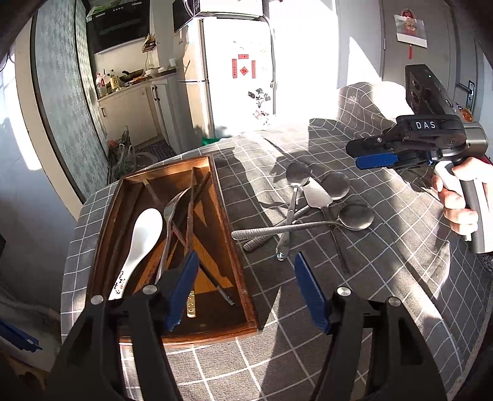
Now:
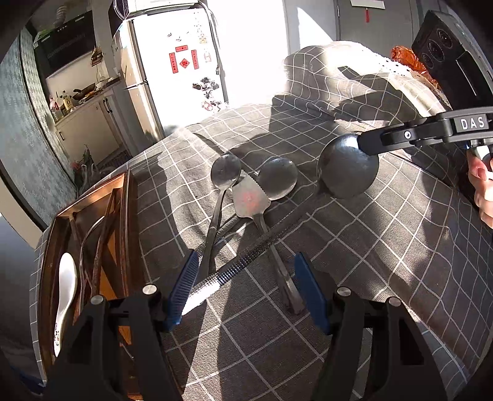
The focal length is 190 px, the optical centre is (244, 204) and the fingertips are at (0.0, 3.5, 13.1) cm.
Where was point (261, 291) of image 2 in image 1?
[325, 256]
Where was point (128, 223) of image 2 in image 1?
[222, 194]
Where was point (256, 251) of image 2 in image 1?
[323, 231]
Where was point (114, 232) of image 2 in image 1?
[200, 201]
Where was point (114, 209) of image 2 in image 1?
[198, 183]
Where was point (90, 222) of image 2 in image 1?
[162, 190]
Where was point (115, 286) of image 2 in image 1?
[208, 243]
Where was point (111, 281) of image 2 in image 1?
[201, 238]
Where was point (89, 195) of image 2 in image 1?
[167, 167]
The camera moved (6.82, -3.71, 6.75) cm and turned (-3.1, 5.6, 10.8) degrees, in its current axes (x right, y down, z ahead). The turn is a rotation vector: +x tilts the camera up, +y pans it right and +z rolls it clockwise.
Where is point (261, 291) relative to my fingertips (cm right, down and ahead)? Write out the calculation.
Same point in image 1: (325, 256)
Lens distortion: small
Without the rotation = (325, 256) rotated by (3.1, -5.6, -10.8) degrees = (310, 230)
Parallax in y = 230 - 291 = -61 px
Pixels from centre = 230 - 204 = 26 px
Depth = (focal length * move down - pixels from centre * move ahead) / parallax = (190 * (-3.71) - 26 * 6.75) / (-61) = (-704.9 - 175.5) / (-61) = -880.4 / (-61) = 14.4 cm
Right of the camera ≈ 1.3 cm
Down from the camera ≈ 7.2 cm
From the fingertips = (right, down, depth) - fingertips = (1.3, 7.2, 14.4) - (0.0, 3.5, 13.1) = (1.3, 3.7, 1.3) cm
If I closed now, would that point be between the fingertips? no
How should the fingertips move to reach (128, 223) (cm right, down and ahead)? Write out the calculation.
Same point in image 1: (222, 194)
Lens distortion: too large to triangulate
Depth ≈ 17.6 cm
Right of the camera ≈ -12.5 cm
Down from the camera ≈ 2.0 cm
From the fingertips = (right, down, depth) - fingertips = (-12.5, 2.0, 17.6) - (0.0, 3.5, 13.1) = (-12.5, -1.5, 4.5) cm
If I closed now, would that point be between the fingertips? no
